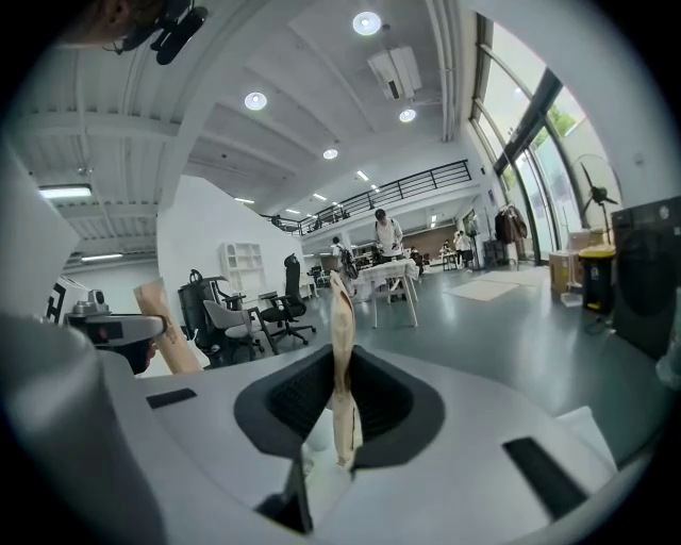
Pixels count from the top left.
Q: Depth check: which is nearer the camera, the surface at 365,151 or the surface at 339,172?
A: The surface at 365,151
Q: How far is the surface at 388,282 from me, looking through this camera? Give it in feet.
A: Approx. 9.1 feet
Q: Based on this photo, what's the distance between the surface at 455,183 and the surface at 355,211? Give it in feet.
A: Approx. 12.5 feet
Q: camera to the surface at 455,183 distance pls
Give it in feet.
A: Approx. 13.5 feet
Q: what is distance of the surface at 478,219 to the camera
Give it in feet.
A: Approx. 13.2 feet
